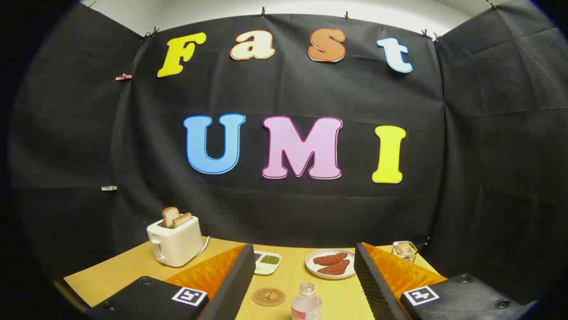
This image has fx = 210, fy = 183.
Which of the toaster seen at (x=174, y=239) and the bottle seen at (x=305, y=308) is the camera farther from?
The toaster
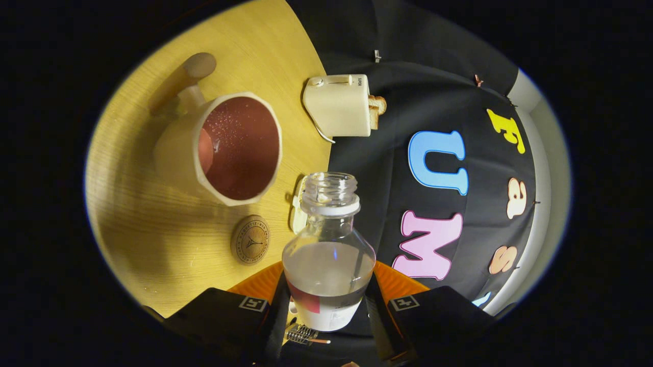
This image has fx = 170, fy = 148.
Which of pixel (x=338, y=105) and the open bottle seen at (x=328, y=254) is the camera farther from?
Pixel (x=338, y=105)
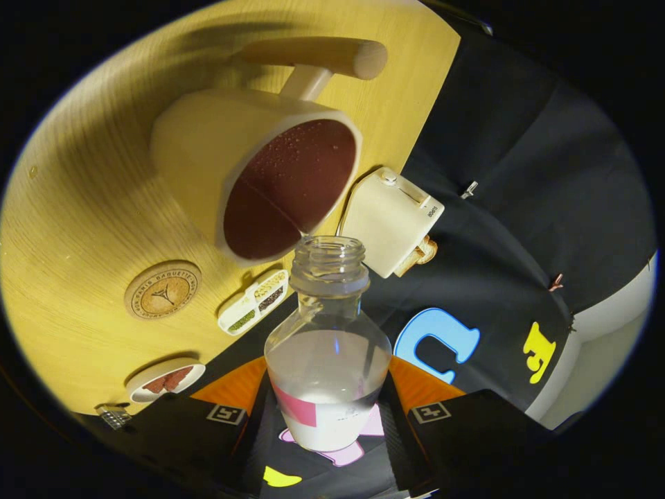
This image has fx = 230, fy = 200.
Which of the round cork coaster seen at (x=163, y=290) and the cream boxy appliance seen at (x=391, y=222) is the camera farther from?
The cream boxy appliance
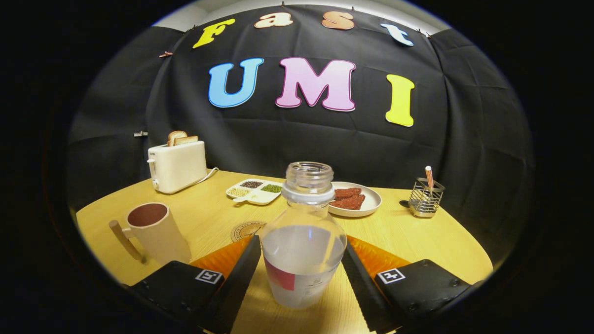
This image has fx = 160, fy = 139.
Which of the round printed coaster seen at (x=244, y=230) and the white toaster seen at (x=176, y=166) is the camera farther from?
The white toaster
